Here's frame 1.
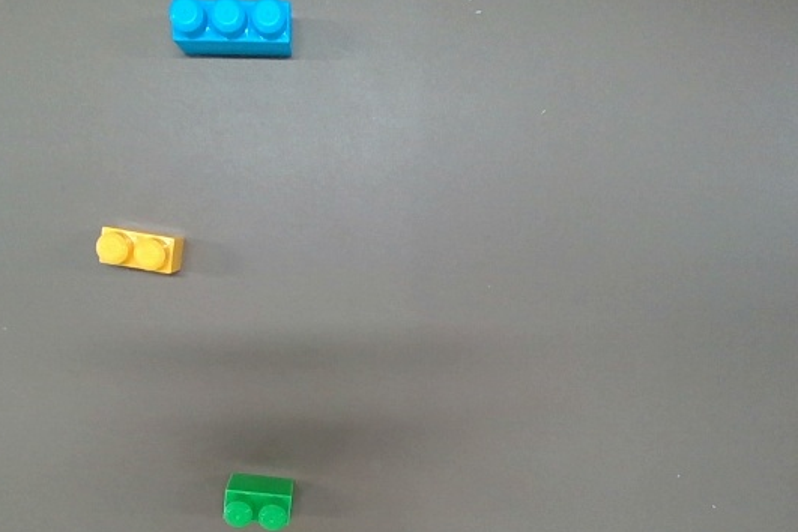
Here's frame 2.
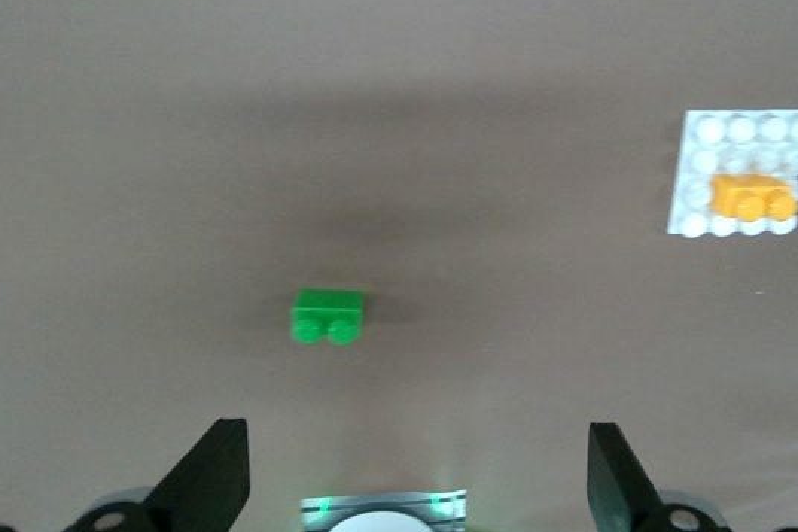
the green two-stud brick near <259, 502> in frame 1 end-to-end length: 6.4 cm.
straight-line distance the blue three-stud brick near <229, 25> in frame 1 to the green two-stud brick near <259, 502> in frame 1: 41.4 cm.
